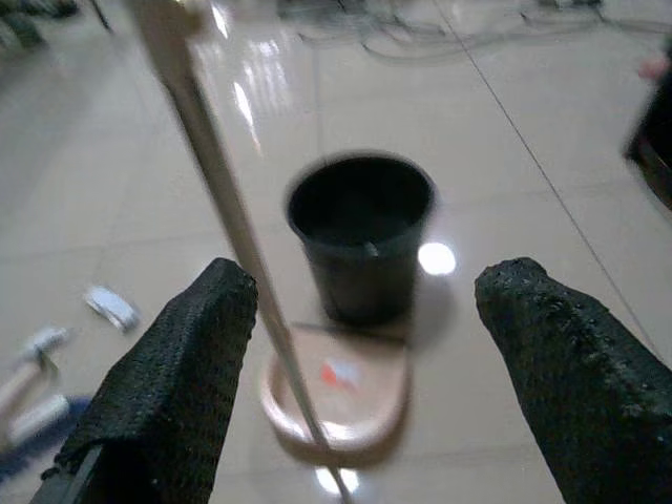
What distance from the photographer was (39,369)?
0.831 meters

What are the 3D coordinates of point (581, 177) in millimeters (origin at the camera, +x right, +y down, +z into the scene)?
(571, -170, 985)

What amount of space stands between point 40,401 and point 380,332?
0.644 metres

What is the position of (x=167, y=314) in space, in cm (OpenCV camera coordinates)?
(-3.1, 1.2, 7.7)

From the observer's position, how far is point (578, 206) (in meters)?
0.934

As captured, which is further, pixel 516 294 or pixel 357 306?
pixel 357 306

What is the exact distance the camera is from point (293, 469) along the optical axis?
65.4cm

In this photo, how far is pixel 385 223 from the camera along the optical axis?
32.30 inches

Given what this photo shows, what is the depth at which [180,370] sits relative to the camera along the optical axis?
65mm

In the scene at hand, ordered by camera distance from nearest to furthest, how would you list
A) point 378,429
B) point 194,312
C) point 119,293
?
1. point 194,312
2. point 378,429
3. point 119,293

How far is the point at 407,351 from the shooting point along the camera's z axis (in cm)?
77.4

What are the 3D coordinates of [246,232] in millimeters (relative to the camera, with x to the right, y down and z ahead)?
(-59, -12, 278)

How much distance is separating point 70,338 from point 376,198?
677mm

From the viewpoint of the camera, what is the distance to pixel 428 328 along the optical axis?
31.52 inches

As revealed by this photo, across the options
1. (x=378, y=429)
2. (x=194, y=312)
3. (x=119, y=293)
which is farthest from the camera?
(x=119, y=293)

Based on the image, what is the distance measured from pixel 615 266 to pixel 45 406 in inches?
42.43

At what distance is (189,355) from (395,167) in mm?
704

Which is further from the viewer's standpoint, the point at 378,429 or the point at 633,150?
the point at 633,150

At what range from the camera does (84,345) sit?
844 mm

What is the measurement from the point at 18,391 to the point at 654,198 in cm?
135.8

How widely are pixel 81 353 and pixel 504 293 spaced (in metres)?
0.938

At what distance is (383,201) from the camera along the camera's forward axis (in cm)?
79.8
